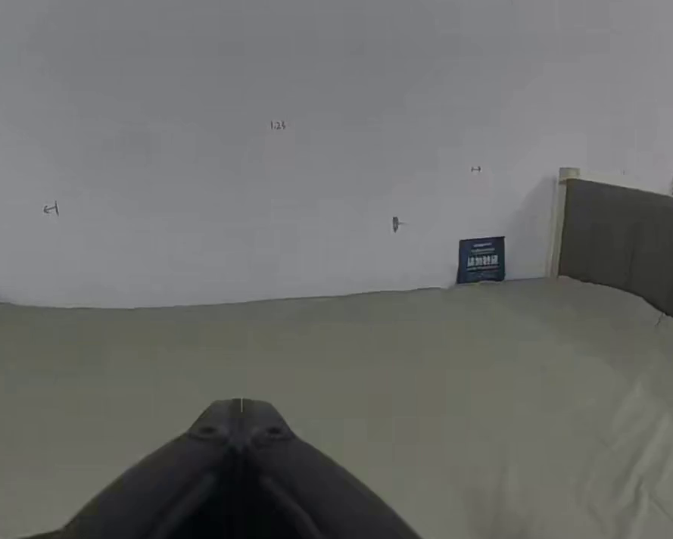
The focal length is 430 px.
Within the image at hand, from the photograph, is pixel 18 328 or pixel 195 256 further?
pixel 195 256

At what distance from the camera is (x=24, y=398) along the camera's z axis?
571 mm

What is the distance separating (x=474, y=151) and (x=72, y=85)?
1.161 meters

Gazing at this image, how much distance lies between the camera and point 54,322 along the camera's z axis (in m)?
0.868

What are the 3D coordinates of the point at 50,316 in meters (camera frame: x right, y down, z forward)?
(-0.701, 0.133, 0.901)

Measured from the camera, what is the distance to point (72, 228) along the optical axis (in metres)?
1.000

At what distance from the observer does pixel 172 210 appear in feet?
3.480

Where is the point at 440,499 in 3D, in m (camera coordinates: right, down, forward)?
(0.138, 0.283, 0.485)

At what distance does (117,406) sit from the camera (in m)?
0.604

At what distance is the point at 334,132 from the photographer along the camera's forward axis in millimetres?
1115

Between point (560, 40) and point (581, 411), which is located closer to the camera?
point (581, 411)

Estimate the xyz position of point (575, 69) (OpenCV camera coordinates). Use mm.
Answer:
(869, -655, 1264)

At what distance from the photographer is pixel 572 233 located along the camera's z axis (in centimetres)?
124.5

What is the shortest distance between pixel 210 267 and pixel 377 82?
27.05 inches

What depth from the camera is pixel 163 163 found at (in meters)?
1.022

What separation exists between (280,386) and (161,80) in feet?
2.643

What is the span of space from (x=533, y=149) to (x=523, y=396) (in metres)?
0.903

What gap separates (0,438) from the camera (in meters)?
0.468

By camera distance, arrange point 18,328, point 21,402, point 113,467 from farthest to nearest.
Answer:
point 18,328
point 21,402
point 113,467

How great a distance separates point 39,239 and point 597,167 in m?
1.850

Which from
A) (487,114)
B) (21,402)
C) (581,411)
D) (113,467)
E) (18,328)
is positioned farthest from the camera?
(487,114)

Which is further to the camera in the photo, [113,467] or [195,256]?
[195,256]

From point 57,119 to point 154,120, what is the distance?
0.887ft
